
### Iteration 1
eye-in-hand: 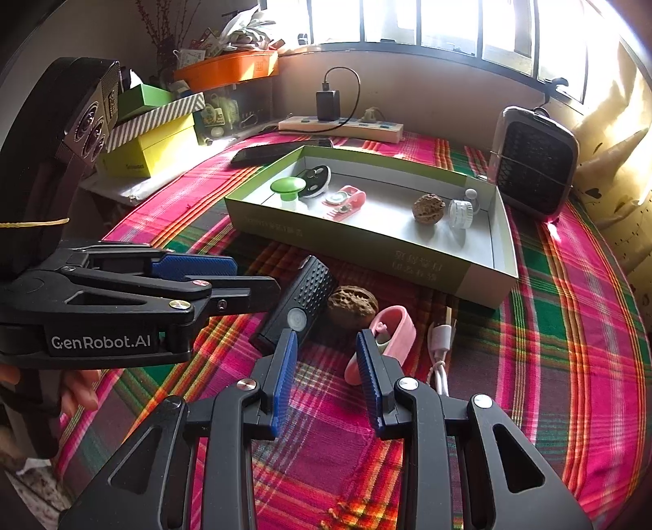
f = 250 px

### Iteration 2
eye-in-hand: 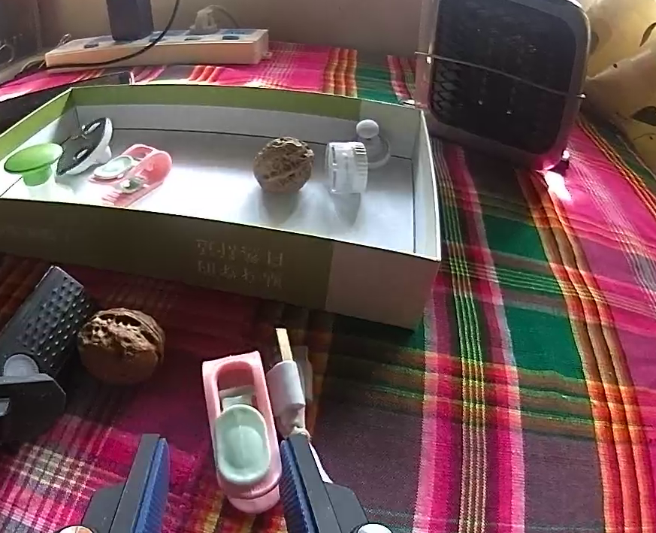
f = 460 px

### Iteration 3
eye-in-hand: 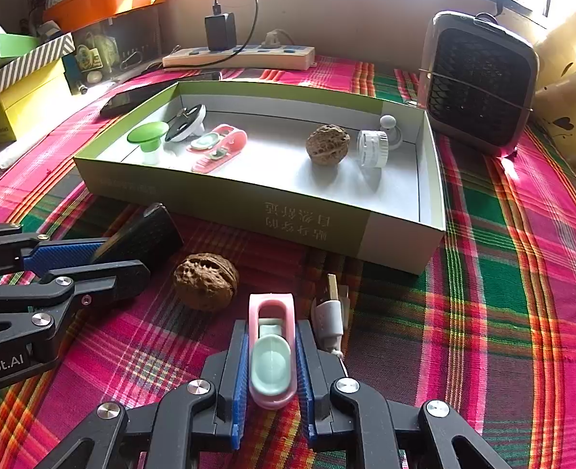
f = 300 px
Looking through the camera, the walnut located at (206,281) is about 0.118 metres away.
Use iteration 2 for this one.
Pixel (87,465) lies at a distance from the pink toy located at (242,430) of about 0.055 metres.
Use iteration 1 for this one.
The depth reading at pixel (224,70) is 0.391 metres.
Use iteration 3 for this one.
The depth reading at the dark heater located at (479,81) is 0.202 metres.
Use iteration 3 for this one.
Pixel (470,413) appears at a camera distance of 0.097 metres.
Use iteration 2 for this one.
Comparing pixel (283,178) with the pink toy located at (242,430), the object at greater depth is pixel (283,178).
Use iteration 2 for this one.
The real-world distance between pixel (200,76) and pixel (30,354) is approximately 0.354 metres.
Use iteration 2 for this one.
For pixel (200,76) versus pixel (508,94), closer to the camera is pixel (508,94).
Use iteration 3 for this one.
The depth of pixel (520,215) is 0.188 metres.
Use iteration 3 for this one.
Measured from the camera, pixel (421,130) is 0.217 metres away.
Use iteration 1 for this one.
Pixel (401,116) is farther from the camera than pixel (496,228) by 0.293 metres.
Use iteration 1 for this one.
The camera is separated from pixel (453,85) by 0.381 metres.
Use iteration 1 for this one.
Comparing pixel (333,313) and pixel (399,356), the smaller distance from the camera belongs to pixel (399,356).
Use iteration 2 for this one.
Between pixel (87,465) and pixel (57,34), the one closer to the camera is pixel (87,465).
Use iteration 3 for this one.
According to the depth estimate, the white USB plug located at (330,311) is 0.116 metres from the camera.
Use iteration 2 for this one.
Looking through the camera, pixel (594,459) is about 0.143 metres away.
